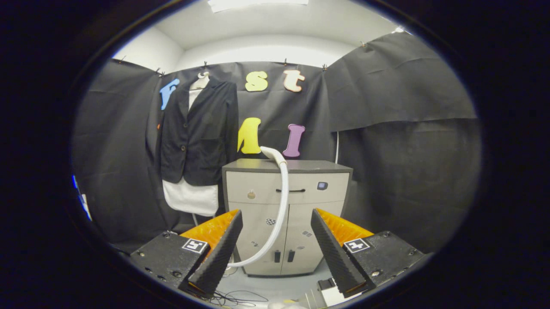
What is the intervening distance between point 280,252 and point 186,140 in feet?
2.63

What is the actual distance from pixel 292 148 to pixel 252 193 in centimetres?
70.9

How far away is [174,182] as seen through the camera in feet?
1.71

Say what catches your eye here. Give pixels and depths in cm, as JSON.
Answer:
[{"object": "dark jacket", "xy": [196, 132], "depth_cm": 56.7}, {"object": "white underlayer", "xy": [191, 197], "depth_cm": 53.7}, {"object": "pale cabinet", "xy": [313, 201], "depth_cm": 54.1}]

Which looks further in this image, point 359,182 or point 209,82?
point 359,182

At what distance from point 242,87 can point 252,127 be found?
45.8 centimetres

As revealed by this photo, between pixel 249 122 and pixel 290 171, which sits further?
pixel 249 122

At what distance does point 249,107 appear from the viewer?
106.7cm

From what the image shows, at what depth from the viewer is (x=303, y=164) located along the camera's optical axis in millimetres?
672

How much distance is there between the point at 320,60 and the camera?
1.12 metres

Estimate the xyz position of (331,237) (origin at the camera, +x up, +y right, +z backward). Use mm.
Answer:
(-72, 41, -83)

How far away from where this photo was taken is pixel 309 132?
3.812 ft

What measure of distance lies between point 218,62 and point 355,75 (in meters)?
1.34

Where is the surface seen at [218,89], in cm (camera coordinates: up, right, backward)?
(41.6, -32.2, -60.8)

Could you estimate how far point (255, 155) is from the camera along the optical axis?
107.9 centimetres

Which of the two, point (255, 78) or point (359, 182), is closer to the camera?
point (359, 182)

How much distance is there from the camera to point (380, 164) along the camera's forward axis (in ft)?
2.16

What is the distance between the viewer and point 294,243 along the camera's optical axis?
1.839 ft
